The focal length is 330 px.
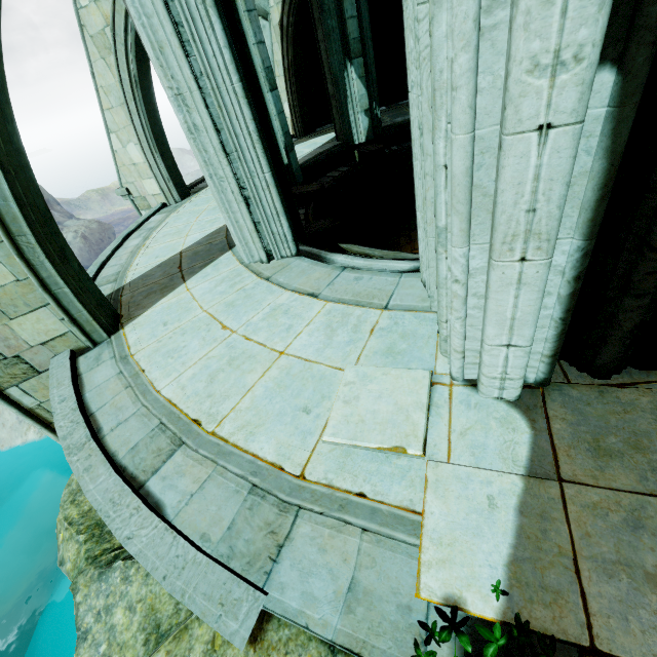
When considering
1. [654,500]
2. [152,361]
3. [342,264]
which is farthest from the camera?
[342,264]

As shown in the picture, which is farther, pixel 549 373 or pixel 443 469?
pixel 549 373

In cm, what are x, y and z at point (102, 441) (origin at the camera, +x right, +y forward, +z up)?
(-224, 324, -112)

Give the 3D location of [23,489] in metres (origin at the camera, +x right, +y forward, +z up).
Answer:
(-22.85, 24.58, -12.02)

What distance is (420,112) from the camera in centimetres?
253

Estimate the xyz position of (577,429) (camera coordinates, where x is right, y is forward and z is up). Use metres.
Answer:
(1.72, 2.27, -0.70)

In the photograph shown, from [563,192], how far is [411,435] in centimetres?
177

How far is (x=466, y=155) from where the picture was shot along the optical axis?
1640 millimetres

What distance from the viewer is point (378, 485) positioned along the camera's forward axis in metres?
2.32

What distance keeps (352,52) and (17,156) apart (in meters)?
8.12

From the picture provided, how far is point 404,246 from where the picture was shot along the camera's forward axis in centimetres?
1555

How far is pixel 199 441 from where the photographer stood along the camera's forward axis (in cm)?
296

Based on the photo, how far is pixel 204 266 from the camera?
225 inches

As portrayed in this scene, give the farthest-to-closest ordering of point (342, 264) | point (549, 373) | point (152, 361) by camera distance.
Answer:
point (342, 264) > point (152, 361) > point (549, 373)

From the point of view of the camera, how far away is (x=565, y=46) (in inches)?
46.7

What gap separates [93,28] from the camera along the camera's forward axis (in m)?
6.86

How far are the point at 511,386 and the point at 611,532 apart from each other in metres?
0.96

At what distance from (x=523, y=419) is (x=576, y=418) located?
0.34m

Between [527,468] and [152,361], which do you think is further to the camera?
[152,361]

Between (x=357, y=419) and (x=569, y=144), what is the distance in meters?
2.13

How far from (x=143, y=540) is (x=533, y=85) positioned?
3.39m

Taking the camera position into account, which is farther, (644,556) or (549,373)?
(549,373)

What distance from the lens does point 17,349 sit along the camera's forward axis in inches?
168
